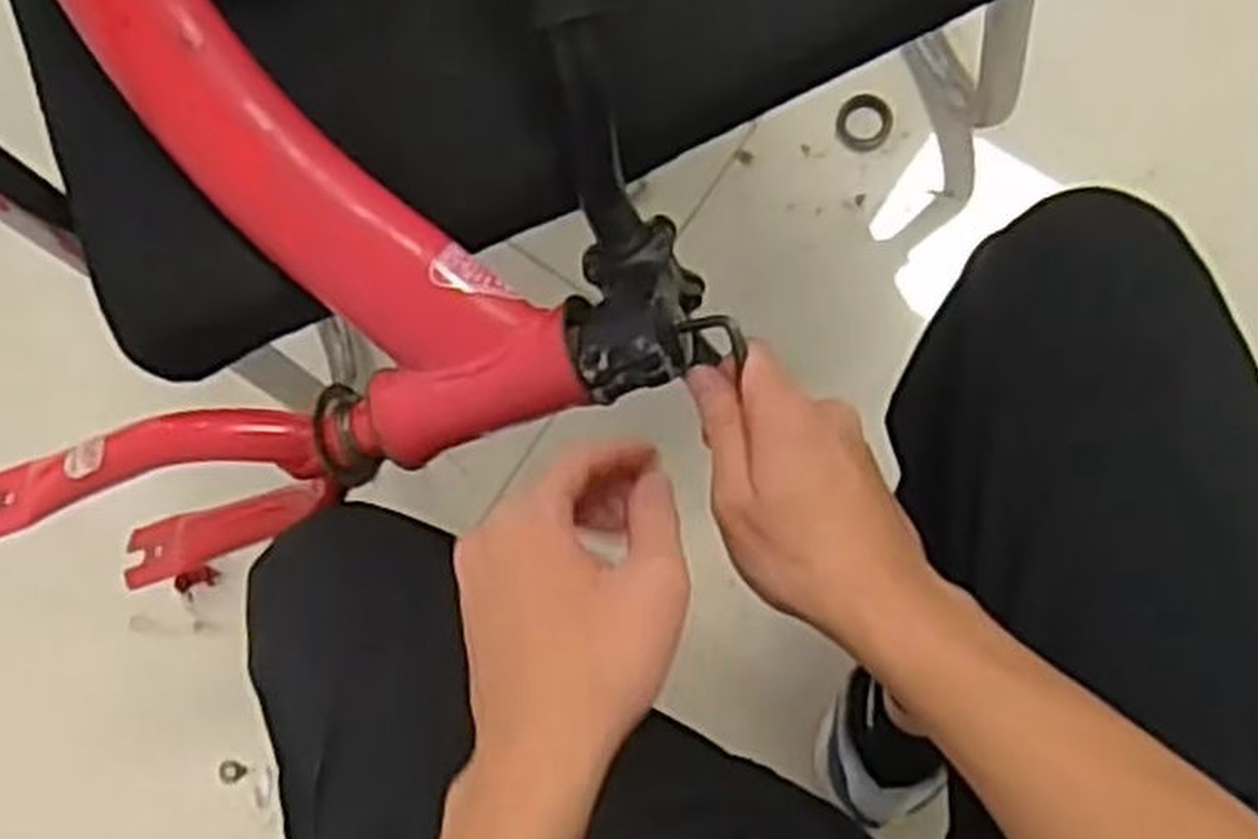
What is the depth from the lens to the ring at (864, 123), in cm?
95.1
